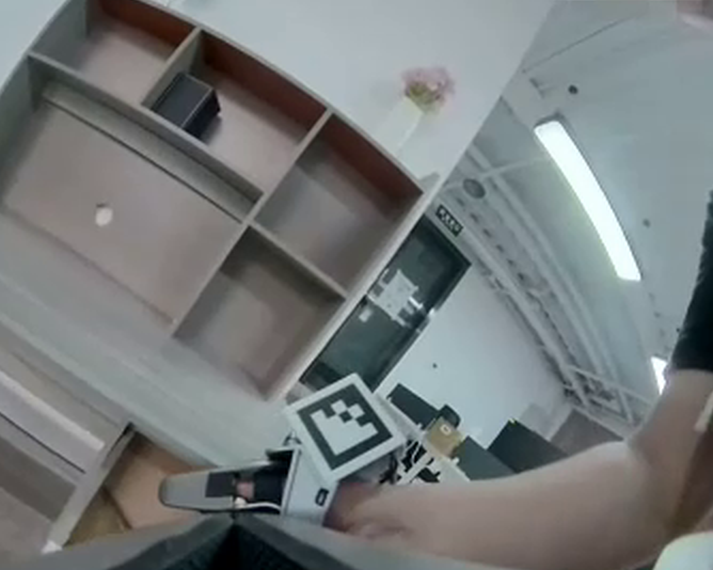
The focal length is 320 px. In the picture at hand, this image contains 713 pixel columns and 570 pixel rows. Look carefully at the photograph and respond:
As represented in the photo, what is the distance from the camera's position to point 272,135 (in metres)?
0.691

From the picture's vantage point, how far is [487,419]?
4.396 meters

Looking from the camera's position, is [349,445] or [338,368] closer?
[349,445]

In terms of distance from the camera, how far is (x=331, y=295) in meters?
0.705

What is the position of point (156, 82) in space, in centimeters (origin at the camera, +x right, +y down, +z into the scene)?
(-31.8, -39.4, 48.7)

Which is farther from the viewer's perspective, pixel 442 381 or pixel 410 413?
pixel 442 381

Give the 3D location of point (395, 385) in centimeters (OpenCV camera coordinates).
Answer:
(50.0, 114.6, 381.9)

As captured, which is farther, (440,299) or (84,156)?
(440,299)

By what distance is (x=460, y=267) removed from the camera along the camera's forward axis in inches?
162.45

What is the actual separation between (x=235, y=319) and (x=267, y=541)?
2.132 ft

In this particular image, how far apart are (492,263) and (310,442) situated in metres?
4.184

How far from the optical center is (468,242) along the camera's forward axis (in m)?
3.931

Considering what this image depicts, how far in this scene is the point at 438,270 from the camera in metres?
4.077

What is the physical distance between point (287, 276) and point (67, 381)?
52.7 centimetres

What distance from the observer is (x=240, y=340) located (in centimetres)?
68.3

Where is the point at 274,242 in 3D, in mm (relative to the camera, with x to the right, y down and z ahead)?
(-142, -80, 578)

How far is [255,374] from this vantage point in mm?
698

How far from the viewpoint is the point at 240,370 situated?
2.112ft

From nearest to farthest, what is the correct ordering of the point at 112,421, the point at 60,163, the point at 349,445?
the point at 349,445 → the point at 112,421 → the point at 60,163

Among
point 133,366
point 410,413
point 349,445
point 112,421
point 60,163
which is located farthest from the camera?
point 410,413

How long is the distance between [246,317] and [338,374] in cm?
317.9

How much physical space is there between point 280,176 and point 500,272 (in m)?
3.960

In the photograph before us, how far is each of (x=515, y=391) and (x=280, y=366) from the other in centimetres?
471.1
